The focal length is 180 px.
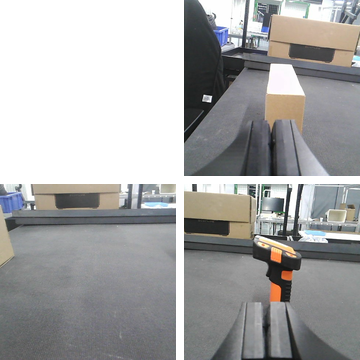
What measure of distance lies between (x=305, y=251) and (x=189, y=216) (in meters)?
0.621

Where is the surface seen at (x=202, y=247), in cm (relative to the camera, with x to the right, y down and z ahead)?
(-36.4, -12.8, 93.9)

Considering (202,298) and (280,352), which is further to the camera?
(202,298)

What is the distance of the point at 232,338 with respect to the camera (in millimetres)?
83

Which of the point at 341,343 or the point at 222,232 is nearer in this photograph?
the point at 341,343

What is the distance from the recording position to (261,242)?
1.065 ft

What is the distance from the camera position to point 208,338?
0.335m

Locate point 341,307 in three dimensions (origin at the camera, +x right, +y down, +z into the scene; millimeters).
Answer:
(181, 93, 487)

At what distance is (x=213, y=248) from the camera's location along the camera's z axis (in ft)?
3.079

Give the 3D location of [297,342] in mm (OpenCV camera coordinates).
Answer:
(10, 30, 78)

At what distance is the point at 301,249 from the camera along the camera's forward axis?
920mm

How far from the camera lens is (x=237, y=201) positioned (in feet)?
2.914

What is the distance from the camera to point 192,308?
422mm

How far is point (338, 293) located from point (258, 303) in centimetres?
49.9

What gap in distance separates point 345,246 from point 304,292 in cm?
48.9

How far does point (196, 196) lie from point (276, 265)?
0.753m

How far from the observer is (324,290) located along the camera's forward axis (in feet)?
1.888

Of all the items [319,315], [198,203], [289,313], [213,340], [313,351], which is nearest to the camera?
[313,351]

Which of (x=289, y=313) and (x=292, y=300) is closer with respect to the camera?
(x=289, y=313)

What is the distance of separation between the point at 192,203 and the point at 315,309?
0.789 metres

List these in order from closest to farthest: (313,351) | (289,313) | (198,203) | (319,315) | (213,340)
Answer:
(313,351), (289,313), (213,340), (319,315), (198,203)

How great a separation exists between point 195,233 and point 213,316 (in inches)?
26.62

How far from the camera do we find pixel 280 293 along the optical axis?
0.363 m
